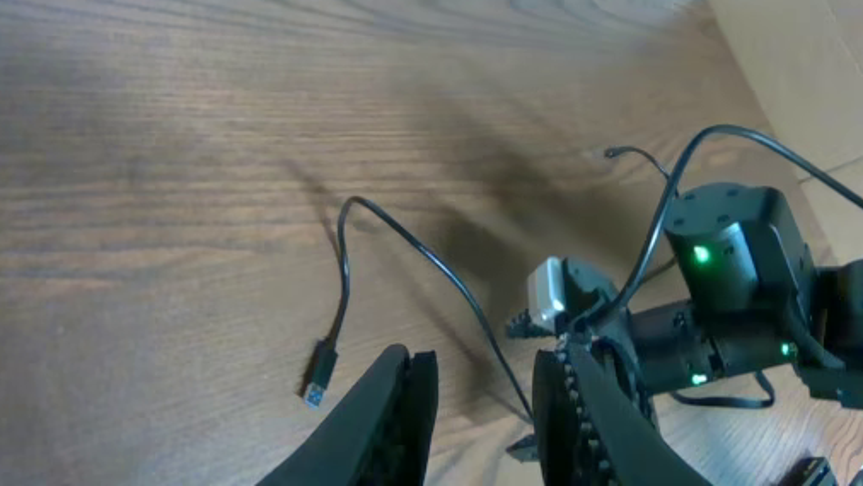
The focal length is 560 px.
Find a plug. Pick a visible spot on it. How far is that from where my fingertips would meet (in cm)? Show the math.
Where the fingertips would meet: pixel (481, 375), depth ≈ 9.5 cm
Plug: pixel (321, 365), depth ≈ 38.7 cm
Ahead = object depth - fingertip depth = 38.7 - 9.5 = 29.2 cm
Right of the fingertips ≈ -11.5 cm
Down from the fingertips ≈ 9.7 cm
Distance = √(ahead² + right² + down²) = √(29.2² + (-11.5)² + 9.7²) = 32.8 cm
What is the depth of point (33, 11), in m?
0.373
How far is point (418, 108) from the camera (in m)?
0.539
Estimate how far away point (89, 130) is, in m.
0.365
